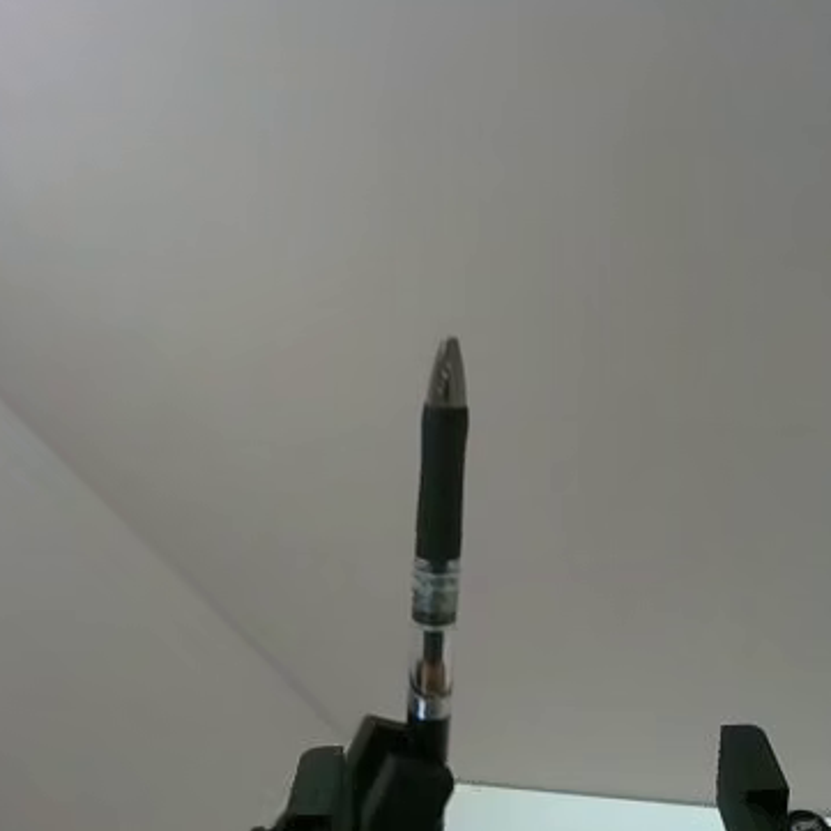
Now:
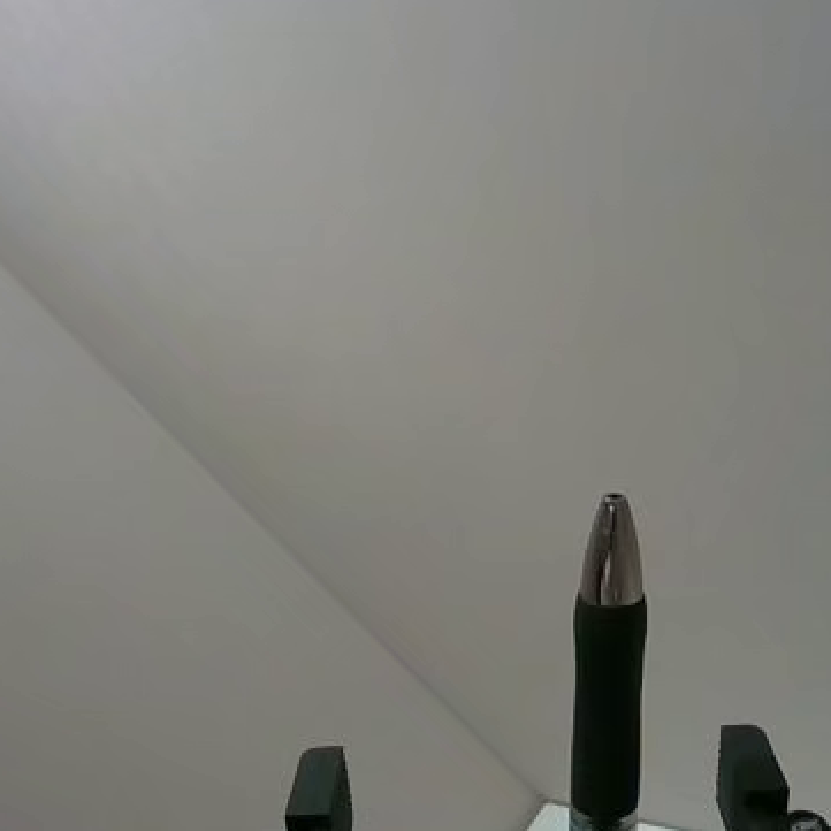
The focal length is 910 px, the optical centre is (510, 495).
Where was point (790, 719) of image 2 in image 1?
[600, 666]
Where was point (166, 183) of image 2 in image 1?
[31, 168]
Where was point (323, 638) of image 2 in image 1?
[174, 620]
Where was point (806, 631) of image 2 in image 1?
[608, 581]
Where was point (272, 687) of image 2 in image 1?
[122, 667]
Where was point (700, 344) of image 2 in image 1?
[512, 327]
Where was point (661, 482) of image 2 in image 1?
[485, 450]
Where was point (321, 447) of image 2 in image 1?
[176, 427]
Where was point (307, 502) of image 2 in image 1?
[161, 484]
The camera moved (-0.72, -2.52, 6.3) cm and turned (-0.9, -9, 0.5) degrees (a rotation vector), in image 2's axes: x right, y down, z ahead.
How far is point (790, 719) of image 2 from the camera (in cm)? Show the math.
Match in image 1: (600, 666)
Lens distortion: small
Without the rotation = (600, 666) rotated by (0.9, 9, -0.5) degrees = (749, 654)
Shift in y = 654 - 719 = -65 px
Pixels from centre = 654 - 495 = 159 px
Depth = (focal length × move down - pixels from centre × move ahead) / shift = (910 × (-2.52) - 159 × 6.3) / (-65) = (-2293.2 - 1001.7) / (-65) = -3294.9 / (-65) = 50.7 cm
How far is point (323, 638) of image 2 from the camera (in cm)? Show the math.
Match in image 1: (174, 620)
Lens distortion: small
Without the rotation = (174, 620) rotated by (0.9, 9, -0.5) degrees = (330, 603)
Shift in y = 603 - 638 = -35 px
Pixels from centre = 603 - 495 = 108 px
Depth = (focal length × move down - pixels from centre × move ahead) / shift = (910 × (-2.52) - 108 × 6.3) / (-35) = (-2293.2 - 680.4) / (-35) = -2973.6 / (-35) = 85.0 cm
